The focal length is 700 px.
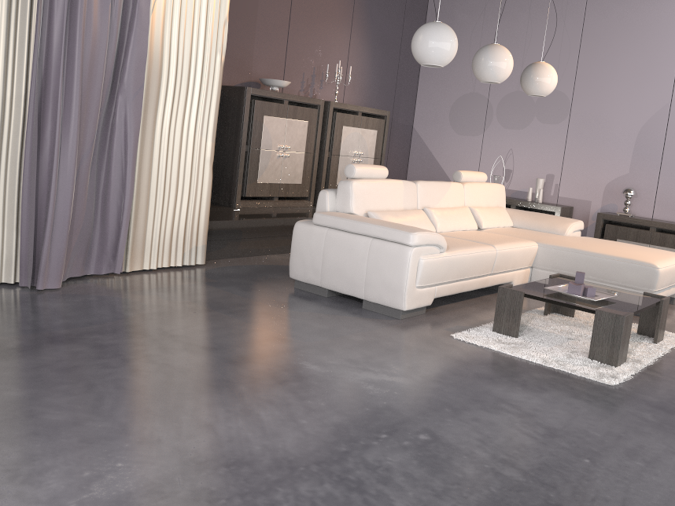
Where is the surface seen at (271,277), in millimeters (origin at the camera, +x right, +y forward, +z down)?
(-466, 4889, 172)

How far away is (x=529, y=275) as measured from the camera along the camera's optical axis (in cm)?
548

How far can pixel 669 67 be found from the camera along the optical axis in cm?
700

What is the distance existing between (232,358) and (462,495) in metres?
1.31

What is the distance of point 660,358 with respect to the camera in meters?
3.98

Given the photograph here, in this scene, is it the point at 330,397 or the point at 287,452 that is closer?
the point at 287,452

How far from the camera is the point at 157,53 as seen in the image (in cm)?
434

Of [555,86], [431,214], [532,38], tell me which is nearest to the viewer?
[431,214]

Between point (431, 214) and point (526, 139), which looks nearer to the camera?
point (431, 214)

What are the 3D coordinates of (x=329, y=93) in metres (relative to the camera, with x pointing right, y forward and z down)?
(-0.09, 7.49, -1.73)

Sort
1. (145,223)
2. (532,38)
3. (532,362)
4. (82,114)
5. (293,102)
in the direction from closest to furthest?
1. (532,362)
2. (82,114)
3. (145,223)
4. (293,102)
5. (532,38)

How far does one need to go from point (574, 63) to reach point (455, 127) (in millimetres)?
1581

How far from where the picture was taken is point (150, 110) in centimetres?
439

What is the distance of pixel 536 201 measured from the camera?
305 inches

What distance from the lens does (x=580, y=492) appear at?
2.27 meters

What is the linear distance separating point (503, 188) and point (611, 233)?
56.3 inches

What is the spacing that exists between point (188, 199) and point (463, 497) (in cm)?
318

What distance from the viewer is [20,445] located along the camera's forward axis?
2124 millimetres

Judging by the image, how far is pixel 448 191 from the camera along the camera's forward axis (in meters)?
5.58

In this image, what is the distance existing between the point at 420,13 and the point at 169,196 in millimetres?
5161

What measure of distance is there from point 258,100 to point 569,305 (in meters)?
3.45

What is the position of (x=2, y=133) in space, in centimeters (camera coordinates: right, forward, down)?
(-181, 370, -65)

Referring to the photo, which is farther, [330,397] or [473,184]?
[473,184]
